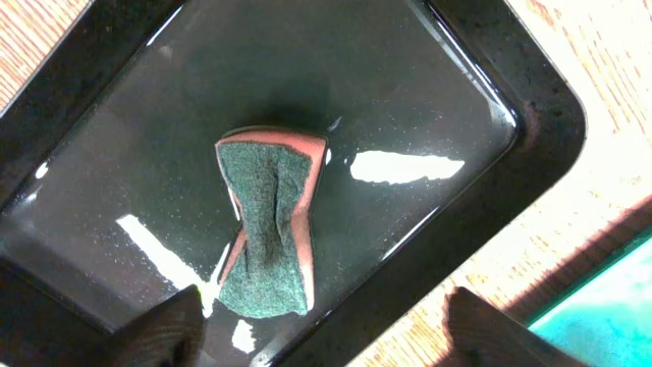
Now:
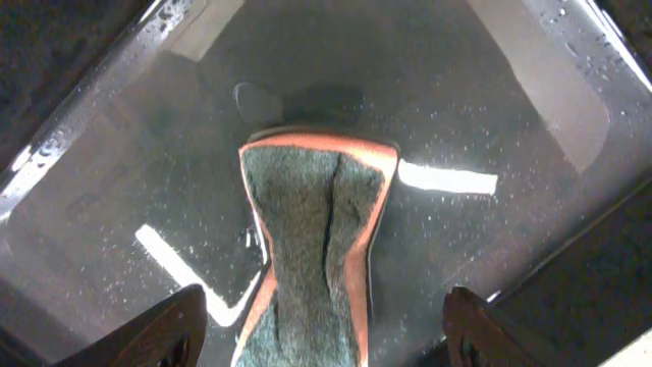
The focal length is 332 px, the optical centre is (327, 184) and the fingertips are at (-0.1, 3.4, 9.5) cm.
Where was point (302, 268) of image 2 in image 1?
[260, 221]
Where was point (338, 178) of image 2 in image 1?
[281, 161]
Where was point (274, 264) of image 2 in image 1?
[243, 221]
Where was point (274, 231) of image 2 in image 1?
[241, 198]
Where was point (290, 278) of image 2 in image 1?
[252, 228]
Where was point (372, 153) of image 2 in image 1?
[305, 144]
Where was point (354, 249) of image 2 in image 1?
[296, 209]
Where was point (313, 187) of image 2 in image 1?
[264, 167]
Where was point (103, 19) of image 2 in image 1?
[116, 55]
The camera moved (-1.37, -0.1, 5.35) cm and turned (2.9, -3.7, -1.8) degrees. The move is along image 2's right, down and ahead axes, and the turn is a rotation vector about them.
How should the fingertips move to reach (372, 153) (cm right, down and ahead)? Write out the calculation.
Match in image 1: (305, 144)
Lens distortion: small
Corrected for the turn = (305, 144) rotated by (-2.9, 3.7, 1.8) degrees = (328, 161)
Disparity in x = 328 - 372 = -44 px
Pixels from centre = 328 - 327 = 1 px
Depth = (focal length * move right - pixels from centre * move ahead) / disparity = (332 * (-1.37) - 1 * 5.35) / (-44) = (-454.84 - 5.35) / (-44) = -460.19 / (-44) = 10.5 cm
Right of the camera = (x - centre x) * depth / focal length = (372 - 327) * 10.5 / 332 = 1.4 cm
Down from the camera = (y - centre y) * depth / focal length = (153 - 184) * 10.5 / 332 = -1.0 cm
Offset = (right, down, depth) - fingertips = (1.4, -1.0, 10.5) - (-0.1, 3.4, 9.5) = (1.5, -4.4, 1.0) cm
Is that point where the fingertips would close? no
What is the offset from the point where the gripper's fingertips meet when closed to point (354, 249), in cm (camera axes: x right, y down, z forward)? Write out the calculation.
Match in image 1: (296, 209)
Lens distortion: small
Corrected for the turn = (296, 209) rotated by (-2.9, 3.7, 1.8) degrees = (316, 225)
Disparity in x = 316 - 354 = -38 px
Pixels from centre = 316 - 327 = -11 px
Depth = (focal length * move right - pixels from centre * move ahead) / disparity = (332 * (-1.37) - (-11) * 5.35) / (-38) = (-454.84 - (-58.85)) / (-38) = -395.99 / (-38) = 10.4 cm
Right of the camera = (x - centre x) * depth / focal length = (354 - 327) * 10.4 / 332 = 0.8 cm
Down from the camera = (y - centre y) * depth / focal length = (249 - 184) * 10.4 / 332 = 2.0 cm
Offset = (right, down, depth) - fingertips = (0.8, 2.0, 10.4) - (-0.1, 3.4, 9.5) = (0.9, -1.4, 0.9) cm
Is that point where the fingertips would close? maybe
